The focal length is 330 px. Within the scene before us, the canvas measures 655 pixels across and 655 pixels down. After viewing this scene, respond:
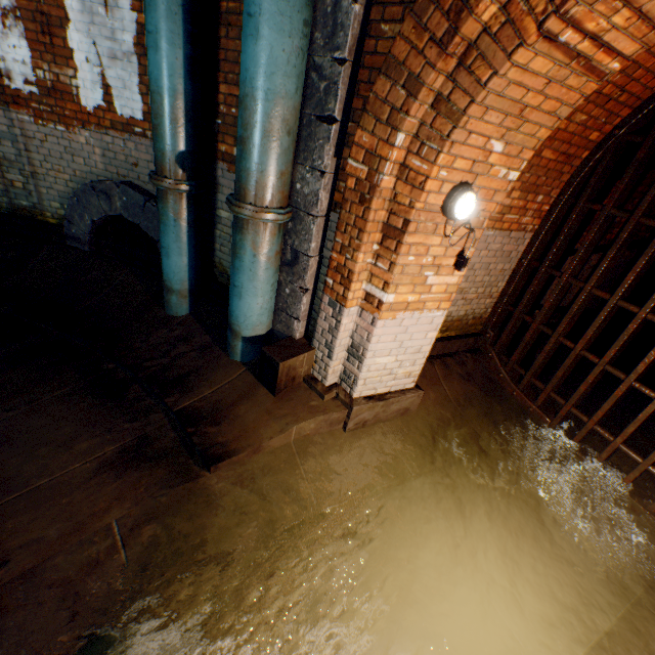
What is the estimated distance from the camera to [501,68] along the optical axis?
1.92m

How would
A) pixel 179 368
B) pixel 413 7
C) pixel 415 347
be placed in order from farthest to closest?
pixel 179 368, pixel 415 347, pixel 413 7

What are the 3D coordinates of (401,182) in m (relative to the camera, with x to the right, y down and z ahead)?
(0.58, -1.13, 2.55)

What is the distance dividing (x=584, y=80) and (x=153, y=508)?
171 inches

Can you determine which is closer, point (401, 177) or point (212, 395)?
point (401, 177)

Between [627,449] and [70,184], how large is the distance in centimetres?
811

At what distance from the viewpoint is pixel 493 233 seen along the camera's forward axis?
4.10 meters

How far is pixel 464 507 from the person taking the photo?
3.40m

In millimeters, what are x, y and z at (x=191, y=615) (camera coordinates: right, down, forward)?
(-943, 2003, 2277)

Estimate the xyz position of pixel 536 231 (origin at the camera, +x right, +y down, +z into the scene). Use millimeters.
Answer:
(2811, -1285, 4398)

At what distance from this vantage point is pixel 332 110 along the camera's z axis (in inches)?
103

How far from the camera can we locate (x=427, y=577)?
2773 mm

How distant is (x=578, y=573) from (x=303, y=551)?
8.53 ft

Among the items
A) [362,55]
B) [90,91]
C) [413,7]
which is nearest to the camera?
[413,7]

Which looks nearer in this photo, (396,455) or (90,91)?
(396,455)

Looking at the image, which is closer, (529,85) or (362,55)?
(529,85)

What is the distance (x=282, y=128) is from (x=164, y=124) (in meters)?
1.45

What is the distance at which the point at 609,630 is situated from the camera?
260 centimetres

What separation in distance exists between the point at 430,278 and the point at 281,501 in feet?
8.01

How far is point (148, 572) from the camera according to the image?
7.63ft

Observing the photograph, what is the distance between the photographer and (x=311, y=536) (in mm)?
2865

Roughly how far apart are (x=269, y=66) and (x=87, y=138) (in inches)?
136

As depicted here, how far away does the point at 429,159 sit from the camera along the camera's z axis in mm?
2361
